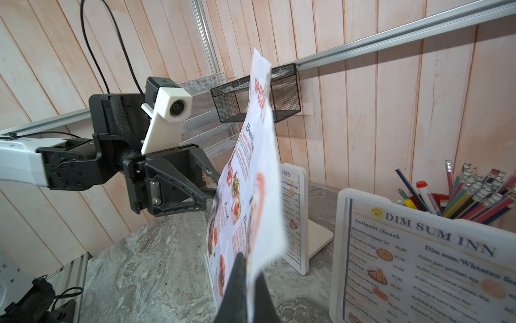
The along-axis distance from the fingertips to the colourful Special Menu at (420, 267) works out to 6.6 cm.
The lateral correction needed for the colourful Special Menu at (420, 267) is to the right.
